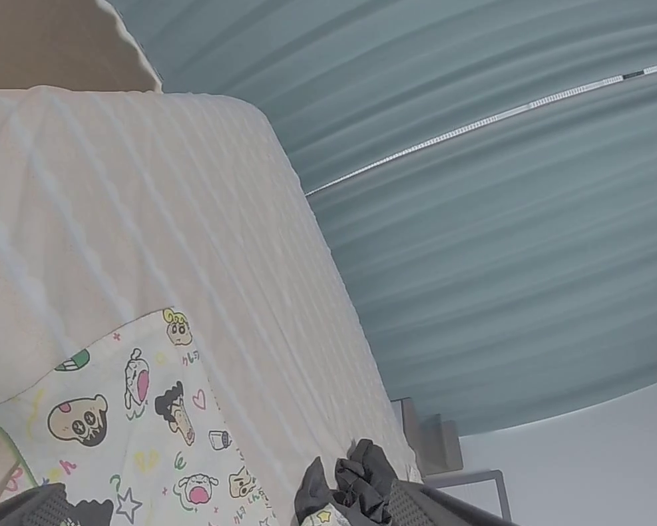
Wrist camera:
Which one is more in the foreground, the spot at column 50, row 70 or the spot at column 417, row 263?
I'd say the spot at column 50, row 70.
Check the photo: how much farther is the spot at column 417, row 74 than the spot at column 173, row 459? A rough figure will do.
I'd say 997 millimetres.
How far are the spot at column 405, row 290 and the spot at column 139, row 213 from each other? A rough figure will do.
About 1385 millimetres, straight-line.
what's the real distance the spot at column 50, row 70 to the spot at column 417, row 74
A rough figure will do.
roughly 1244 millimetres
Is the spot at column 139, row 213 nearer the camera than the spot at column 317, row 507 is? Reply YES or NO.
YES
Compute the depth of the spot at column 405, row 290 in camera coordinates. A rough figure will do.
1612 millimetres.
